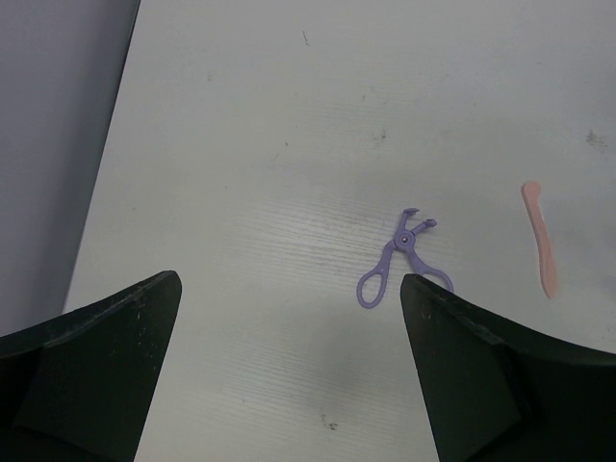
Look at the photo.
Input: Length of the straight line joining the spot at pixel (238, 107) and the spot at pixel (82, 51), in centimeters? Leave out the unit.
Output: 18
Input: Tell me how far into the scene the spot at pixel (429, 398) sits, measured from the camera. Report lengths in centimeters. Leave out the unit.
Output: 12
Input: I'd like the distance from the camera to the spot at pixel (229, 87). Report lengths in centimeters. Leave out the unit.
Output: 39
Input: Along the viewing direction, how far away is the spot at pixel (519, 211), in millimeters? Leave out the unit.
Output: 341
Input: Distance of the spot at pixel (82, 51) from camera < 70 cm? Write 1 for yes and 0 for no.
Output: 1
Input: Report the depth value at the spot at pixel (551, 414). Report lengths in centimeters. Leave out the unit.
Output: 6
